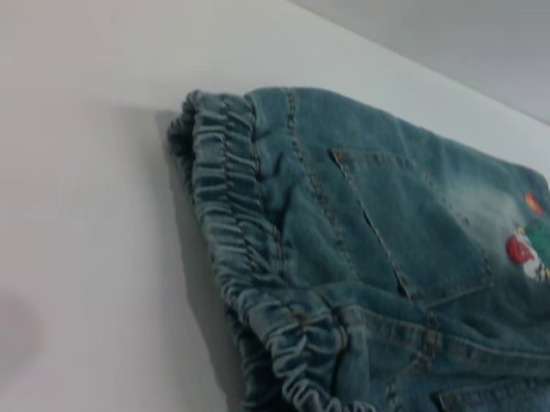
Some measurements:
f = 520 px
1. Pick the nearer of point x=364, y=231 and point x=109, y=362.
A. point x=364, y=231
B. point x=109, y=362
B
2. Pick the nearer of point x=513, y=173 and point x=284, y=337.
A. point x=284, y=337
B. point x=513, y=173
A
3. Pick the nearer of point x=243, y=342 and point x=479, y=19.
A. point x=243, y=342
B. point x=479, y=19
A
4. What's the distance to the waist at x=249, y=257 from the camera position?
A. 44 cm
B. 25 cm
B
5. Q: distance between the waist at x=249, y=257 and point x=284, y=337?
A. 7 cm
B. 4 cm
C. 3 cm
D. 11 cm
B
